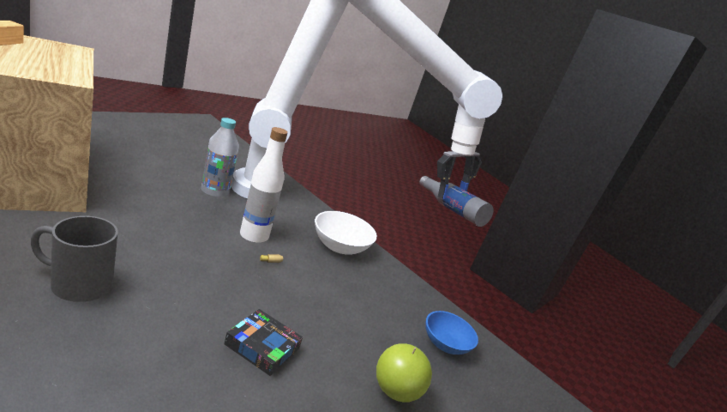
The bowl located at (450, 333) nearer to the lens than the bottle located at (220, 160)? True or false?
True

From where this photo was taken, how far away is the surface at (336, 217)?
106.4 cm

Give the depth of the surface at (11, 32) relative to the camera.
81.4 cm

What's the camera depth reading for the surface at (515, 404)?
75.9 cm

